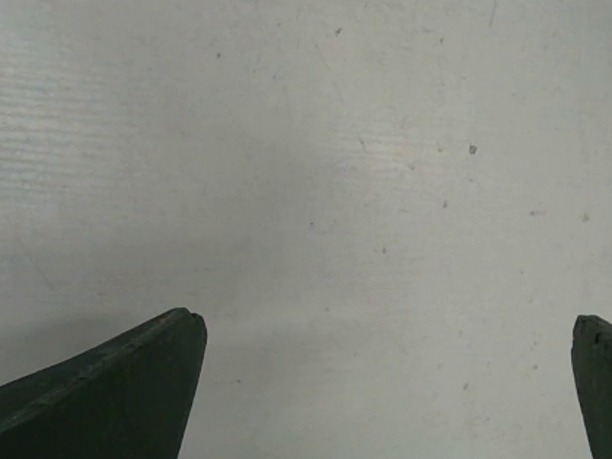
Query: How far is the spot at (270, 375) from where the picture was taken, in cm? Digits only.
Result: 24.8
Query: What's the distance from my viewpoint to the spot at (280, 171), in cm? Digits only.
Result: 24.8
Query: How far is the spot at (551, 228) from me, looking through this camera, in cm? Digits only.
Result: 32.3
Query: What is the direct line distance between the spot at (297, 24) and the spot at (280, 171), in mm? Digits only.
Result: 57
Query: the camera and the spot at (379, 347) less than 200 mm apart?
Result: nope
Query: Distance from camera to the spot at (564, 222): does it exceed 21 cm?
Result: yep
